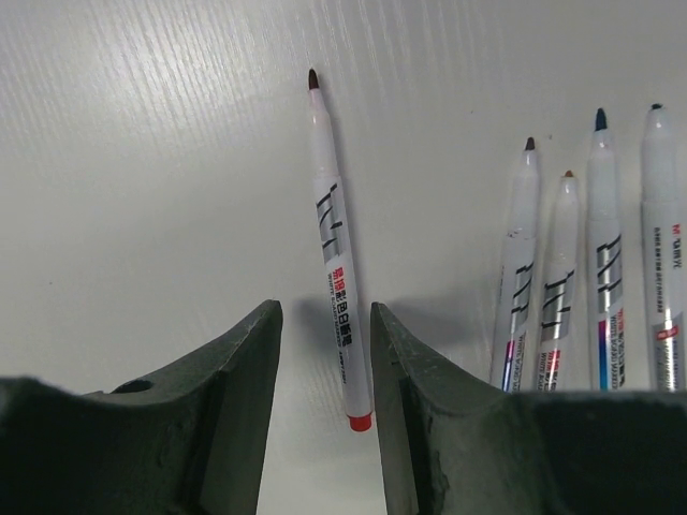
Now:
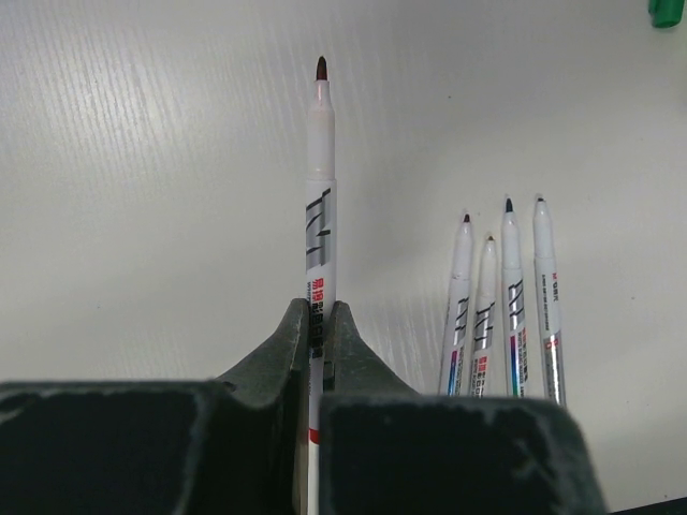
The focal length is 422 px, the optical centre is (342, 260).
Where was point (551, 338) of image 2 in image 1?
[666, 325]
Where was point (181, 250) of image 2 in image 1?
[132, 208]
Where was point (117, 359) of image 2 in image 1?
[75, 346]
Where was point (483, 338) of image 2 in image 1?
[555, 324]
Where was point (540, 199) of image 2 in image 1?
[656, 105]
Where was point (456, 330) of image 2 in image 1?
[514, 313]
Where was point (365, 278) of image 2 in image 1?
[378, 239]
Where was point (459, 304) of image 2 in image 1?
[519, 274]
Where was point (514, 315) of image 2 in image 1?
[606, 291]
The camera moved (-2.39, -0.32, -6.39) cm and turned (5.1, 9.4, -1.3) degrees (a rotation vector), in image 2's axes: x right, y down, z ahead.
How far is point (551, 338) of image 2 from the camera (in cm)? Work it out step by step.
Match in image 1: (666, 325)
Lens distortion: small
Without the rotation = (666, 325) rotated by (-5.1, -9.4, 1.3) degrees = (570, 361)
Shift in y = 361 − 338 = 23 px
Pixels from centre = 361 − 260 = 101 px
Depth = (focal length × move down − pixels from centre × move ahead) / shift = (422 × (-0.32) − 101 × (-6.39)) / 23 = (-135.04 − (-645.39)) / 23 = 510.35 / 23 = 22.2 cm
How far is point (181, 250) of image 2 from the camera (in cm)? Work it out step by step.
Match in image 1: (132, 208)
Lens distortion: small
Without the rotation = (132, 208) rotated by (-5.1, -9.4, 1.3) degrees = (40, 236)
Shift in x = 40 − 181 = -141 px
Pixels from centre = 40 − 342 = -302 px
Depth = (focal length × move right − pixels from centre × move ahead) / shift = (422 × (-2.39) − (-302) × (-6.39)) / (-141) = (-1008.58 − 1929.78) / (-141) = -2938.36 / (-141) = 20.8 cm
